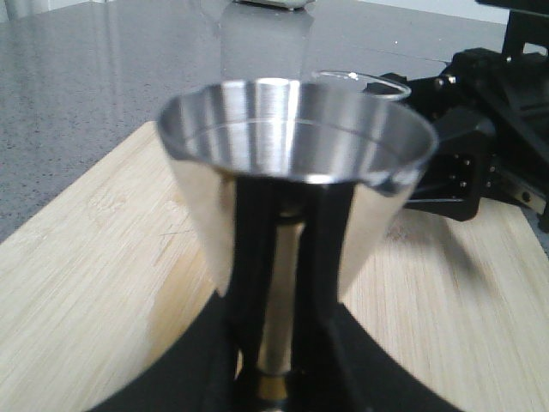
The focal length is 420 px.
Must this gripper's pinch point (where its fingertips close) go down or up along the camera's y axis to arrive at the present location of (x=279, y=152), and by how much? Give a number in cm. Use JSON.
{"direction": "up", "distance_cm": 4.1}

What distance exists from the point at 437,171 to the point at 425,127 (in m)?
0.143

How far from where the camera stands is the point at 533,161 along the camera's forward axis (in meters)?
0.180

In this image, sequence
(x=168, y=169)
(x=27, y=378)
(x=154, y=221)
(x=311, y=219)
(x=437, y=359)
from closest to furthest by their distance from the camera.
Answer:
(x=311, y=219), (x=27, y=378), (x=437, y=359), (x=154, y=221), (x=168, y=169)

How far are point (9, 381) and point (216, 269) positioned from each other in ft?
0.392

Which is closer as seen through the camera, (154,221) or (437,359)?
(437,359)

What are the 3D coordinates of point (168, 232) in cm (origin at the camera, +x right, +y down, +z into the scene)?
(-5.6, 2.3, 22.1)

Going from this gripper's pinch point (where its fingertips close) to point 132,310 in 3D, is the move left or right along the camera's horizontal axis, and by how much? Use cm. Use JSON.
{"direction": "left", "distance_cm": 5.9}

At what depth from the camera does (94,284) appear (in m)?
0.185

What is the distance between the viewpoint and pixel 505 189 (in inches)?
7.56

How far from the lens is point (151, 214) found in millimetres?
232

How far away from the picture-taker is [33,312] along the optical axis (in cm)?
16.9

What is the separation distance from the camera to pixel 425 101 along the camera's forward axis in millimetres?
250

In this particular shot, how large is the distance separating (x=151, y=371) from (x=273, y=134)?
50 mm

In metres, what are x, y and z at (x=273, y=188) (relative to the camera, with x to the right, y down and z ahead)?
(0.000, 0.000, 0.051)

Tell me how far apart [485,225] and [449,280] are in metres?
0.068

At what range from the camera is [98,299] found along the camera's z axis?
0.179 metres

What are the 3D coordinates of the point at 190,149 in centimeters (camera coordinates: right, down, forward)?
(-1.6, -0.7, 7.7)

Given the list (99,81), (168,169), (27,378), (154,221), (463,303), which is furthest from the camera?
(99,81)

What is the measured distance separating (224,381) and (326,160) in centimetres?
4.6

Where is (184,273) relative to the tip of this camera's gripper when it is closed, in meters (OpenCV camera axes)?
(-0.042, 0.007, 0.082)

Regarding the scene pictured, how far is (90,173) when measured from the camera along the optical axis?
259 millimetres

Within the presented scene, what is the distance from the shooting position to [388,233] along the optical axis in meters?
0.245

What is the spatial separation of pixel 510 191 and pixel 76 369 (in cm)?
19.0

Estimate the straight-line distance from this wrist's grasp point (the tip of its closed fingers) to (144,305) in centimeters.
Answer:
8.5

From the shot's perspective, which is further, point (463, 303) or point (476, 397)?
point (463, 303)

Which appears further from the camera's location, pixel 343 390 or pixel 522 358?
pixel 522 358
